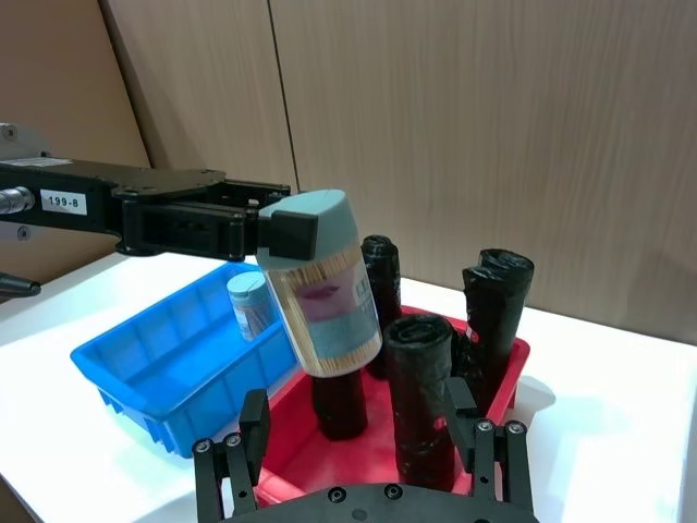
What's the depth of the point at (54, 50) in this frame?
around 28.4 inches
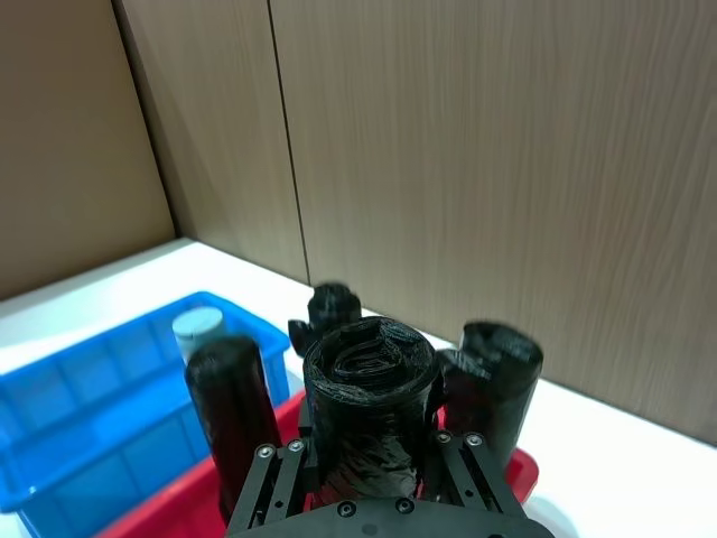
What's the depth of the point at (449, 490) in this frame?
around 4.9 inches
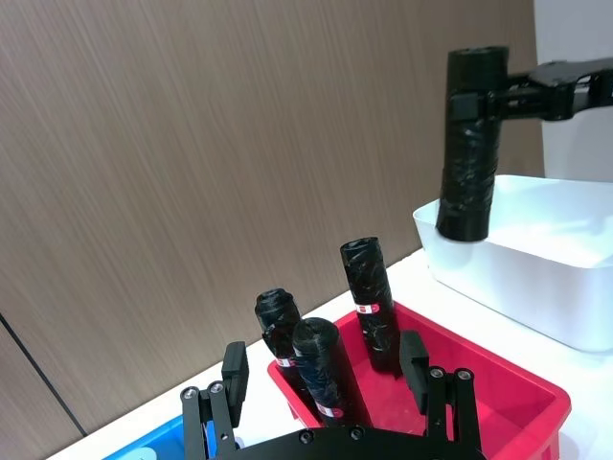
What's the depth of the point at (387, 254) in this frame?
around 26.9 inches
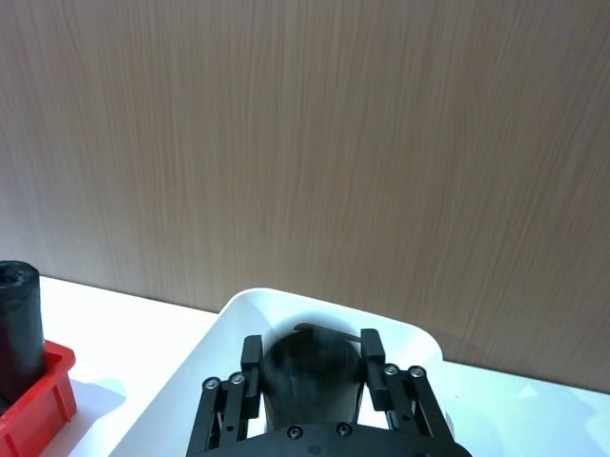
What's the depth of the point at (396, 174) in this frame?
around 14.0 inches
